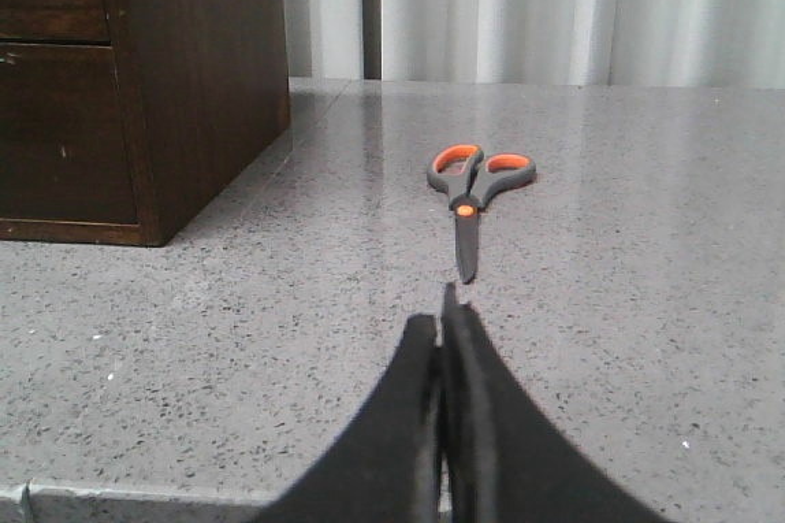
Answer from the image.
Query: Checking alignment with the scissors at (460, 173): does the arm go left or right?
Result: right
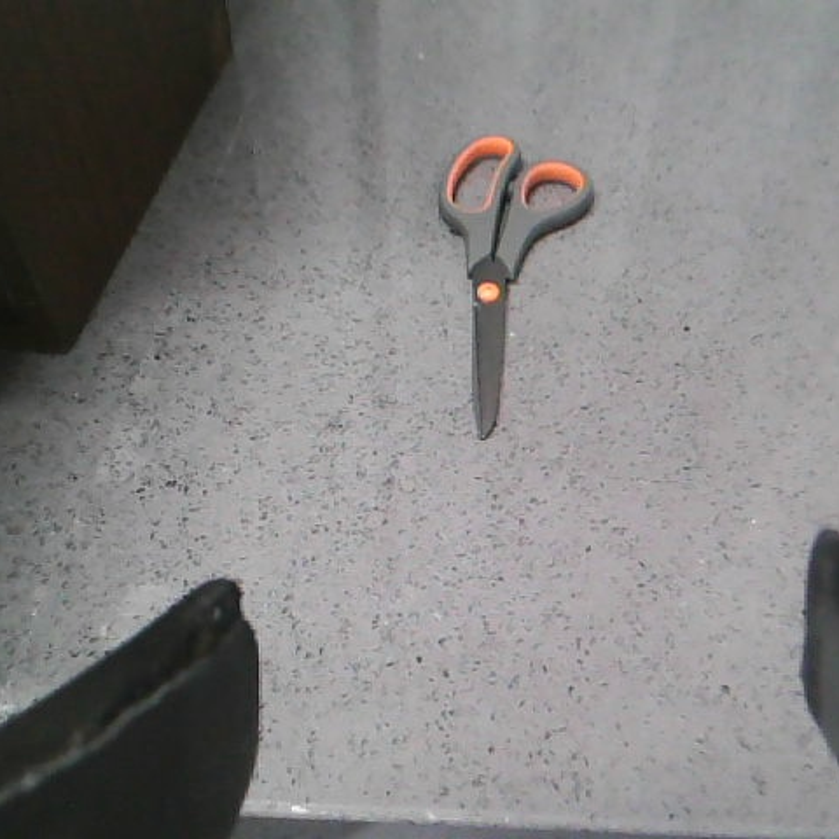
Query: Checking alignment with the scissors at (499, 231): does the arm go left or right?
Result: left
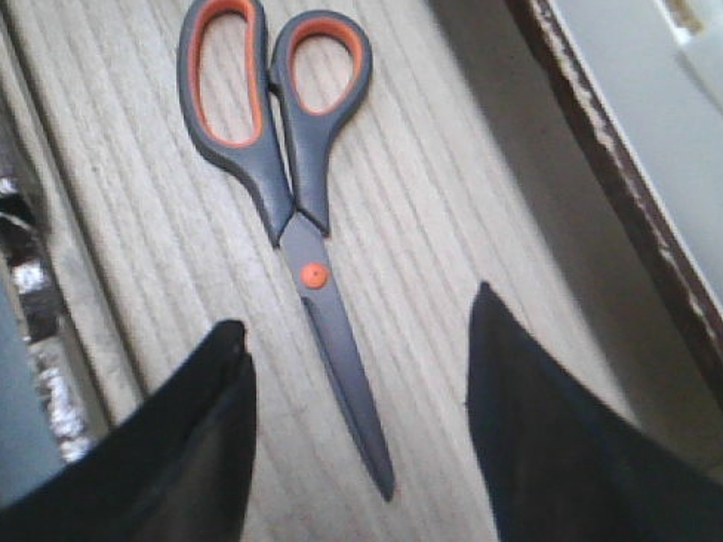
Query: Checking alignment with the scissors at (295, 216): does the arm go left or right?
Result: left
